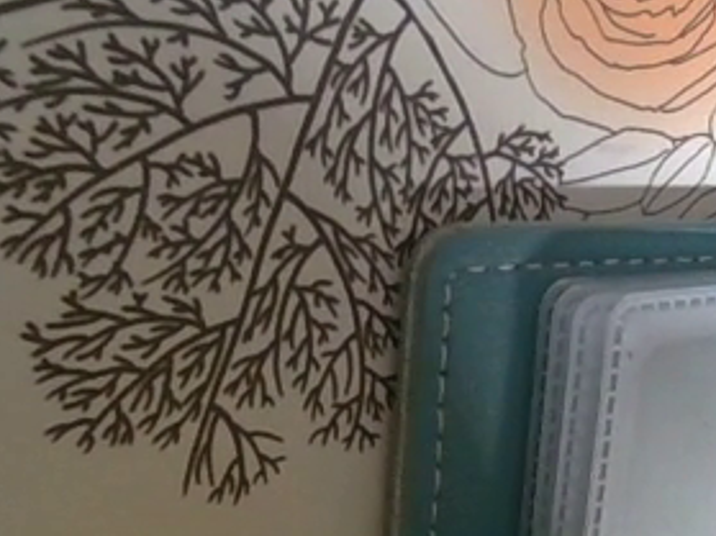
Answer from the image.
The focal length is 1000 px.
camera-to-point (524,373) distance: 9.2cm
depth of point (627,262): 9.5cm
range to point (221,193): 8.0cm
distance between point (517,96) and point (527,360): 2.4cm
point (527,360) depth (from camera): 9.2cm
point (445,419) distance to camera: 9.0cm
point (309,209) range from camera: 8.3cm
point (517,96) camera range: 9.0cm
